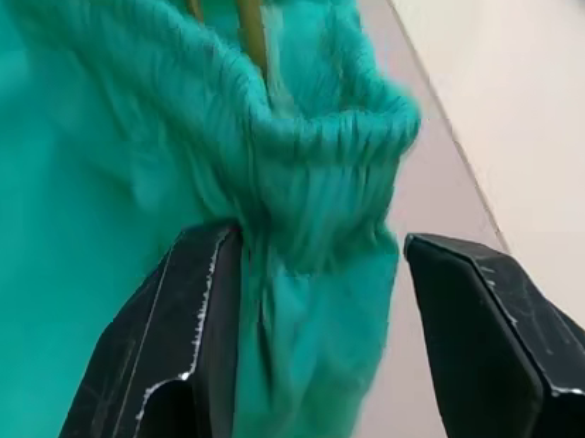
Check which of the spot at pixel x=329, y=181 and the spot at pixel x=505, y=341 is farther from the camera. Answer in a sentence. The spot at pixel x=329, y=181 sits farther back.
Taking depth into account, what's the distance between the spot at pixel x=256, y=273 and the spot at pixel x=208, y=262? No need to be exact. Tell me briefly. Just about 3 cm.
Between the spot at pixel x=208, y=262 and the spot at pixel x=101, y=71, which is nearer the lens? Answer in a sentence. The spot at pixel x=208, y=262 is nearer.
what depth is the spot at pixel x=246, y=65 at
No need to be exact. Answer in a sentence. That's 9 cm.
i need the depth for the spot at pixel x=256, y=273
No need to be exact. Answer in a sentence. The spot at pixel x=256, y=273 sits about 10 cm away.
What distance is the spot at pixel x=255, y=339 from the camera at? No need to be exact. Answer in a sentence. That's 11 cm.
